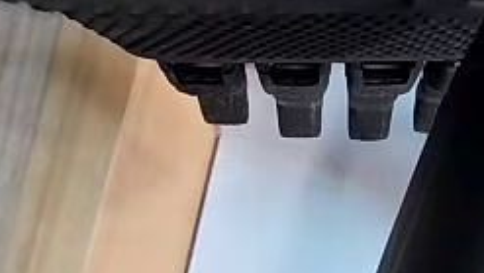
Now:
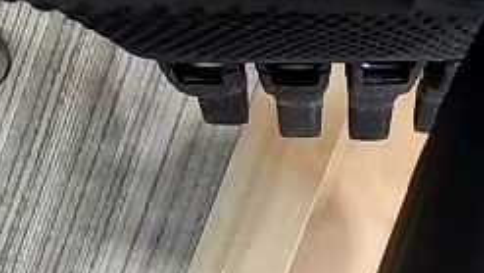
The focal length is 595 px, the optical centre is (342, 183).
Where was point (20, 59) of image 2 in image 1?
out of view
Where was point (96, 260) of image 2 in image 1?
out of view
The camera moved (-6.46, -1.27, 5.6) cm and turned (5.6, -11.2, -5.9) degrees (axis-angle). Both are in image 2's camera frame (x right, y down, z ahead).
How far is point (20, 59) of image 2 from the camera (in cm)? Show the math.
Same point in image 1: out of view, so can't triangulate
Depth by eye ≈ 51.1 cm
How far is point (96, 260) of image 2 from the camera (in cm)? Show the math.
Same point in image 1: out of view, so can't triangulate
Depth by eye ≈ 57.8 cm
